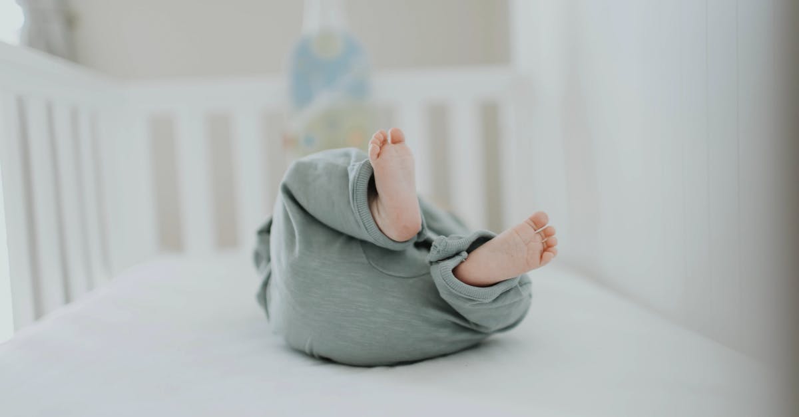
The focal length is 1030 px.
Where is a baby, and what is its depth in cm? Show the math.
Pixel: (387, 262)
Edge pixels: (260, 235), (528, 290)
Apparent span = √((528 − 260)² + (290 − 235)²) = 274 px
Real span ≈ 25.9 cm
Distance from the camera = focal length × real span ÷ apparent span = 1030 × 25.9 ÷ 274 = 97.4 cm
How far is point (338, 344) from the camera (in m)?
0.97
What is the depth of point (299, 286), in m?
0.98
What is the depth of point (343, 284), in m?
0.98
